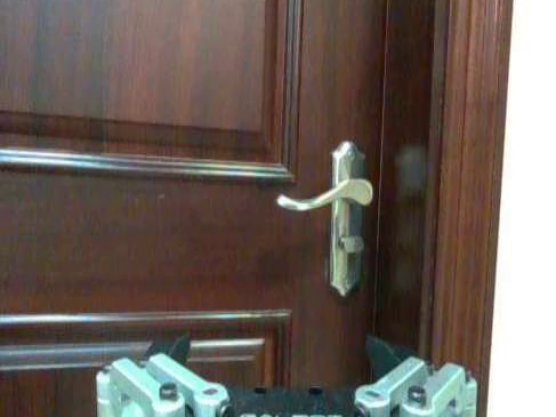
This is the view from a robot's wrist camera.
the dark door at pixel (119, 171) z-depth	42.2 centimetres
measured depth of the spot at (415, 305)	43.1 centimetres
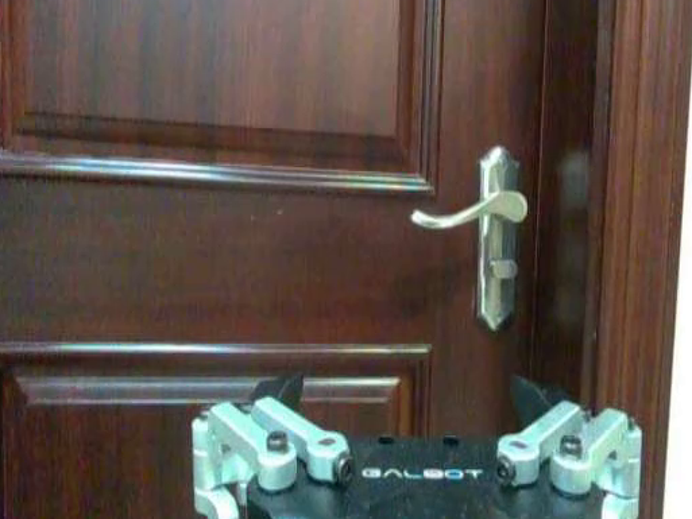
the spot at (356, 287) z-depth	47.2 centimetres
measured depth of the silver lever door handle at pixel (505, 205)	42.6 centimetres
